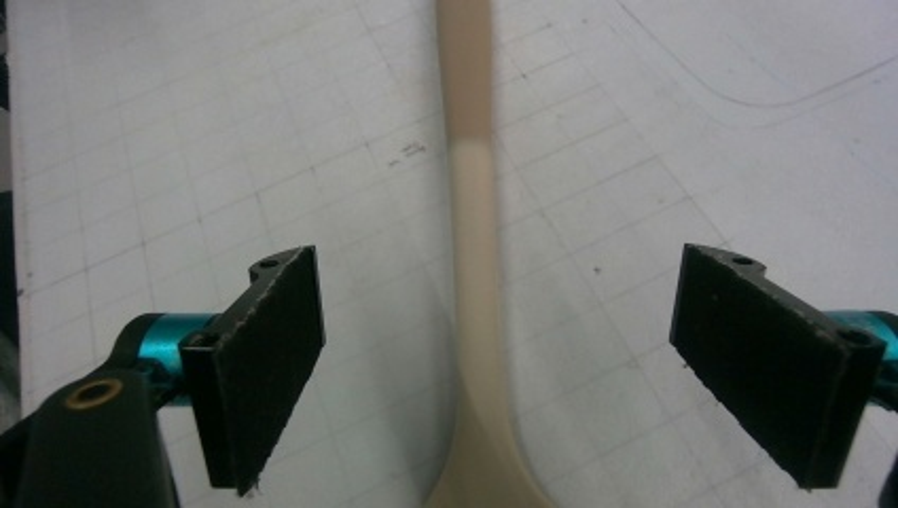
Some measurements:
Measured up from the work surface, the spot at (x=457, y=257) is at 0.0 inches.
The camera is 5.8 inches above the work surface.
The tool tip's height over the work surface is 1.7 inches.
